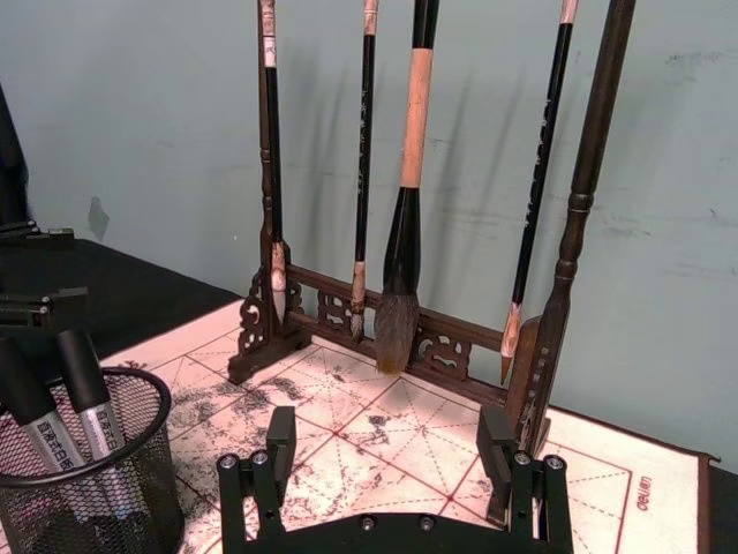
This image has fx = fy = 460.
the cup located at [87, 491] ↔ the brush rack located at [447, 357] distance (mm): 233
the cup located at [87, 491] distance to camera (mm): 208
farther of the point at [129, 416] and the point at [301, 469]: point at [301, 469]
